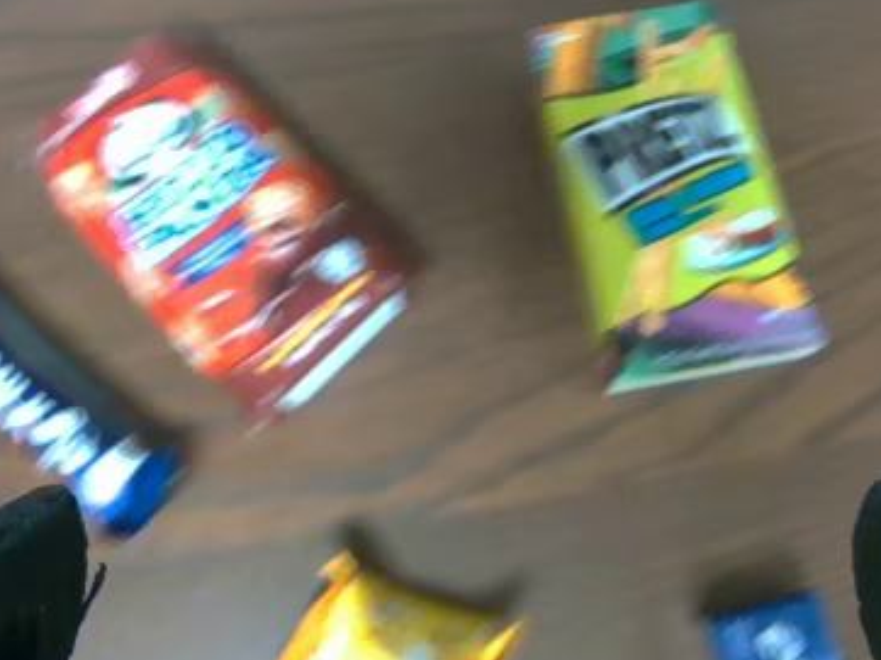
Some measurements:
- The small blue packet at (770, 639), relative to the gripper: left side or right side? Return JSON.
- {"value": "right"}
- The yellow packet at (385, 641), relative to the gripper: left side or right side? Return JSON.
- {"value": "left"}
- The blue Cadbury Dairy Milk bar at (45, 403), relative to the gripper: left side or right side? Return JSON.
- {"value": "left"}
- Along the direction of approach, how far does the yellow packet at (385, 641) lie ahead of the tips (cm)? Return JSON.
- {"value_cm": 10.7}
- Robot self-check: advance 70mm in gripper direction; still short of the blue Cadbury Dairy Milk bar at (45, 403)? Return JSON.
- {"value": true}
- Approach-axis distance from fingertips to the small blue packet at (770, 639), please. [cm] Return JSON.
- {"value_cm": 11.2}
